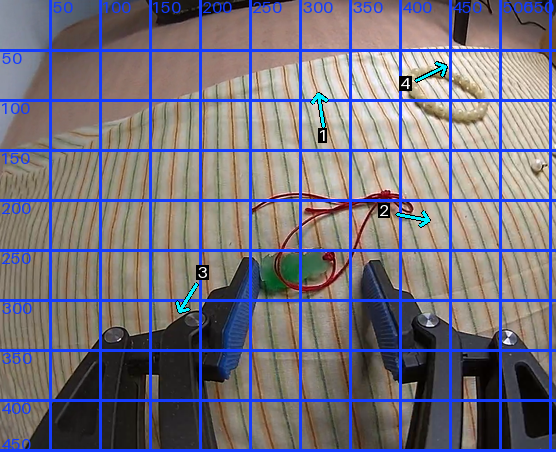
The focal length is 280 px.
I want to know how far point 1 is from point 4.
11.3 centimetres.

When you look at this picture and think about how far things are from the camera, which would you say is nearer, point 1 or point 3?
Point 3.

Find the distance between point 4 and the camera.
16.3 centimetres.

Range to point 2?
12.2 centimetres.

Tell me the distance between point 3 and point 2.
12.5 centimetres.

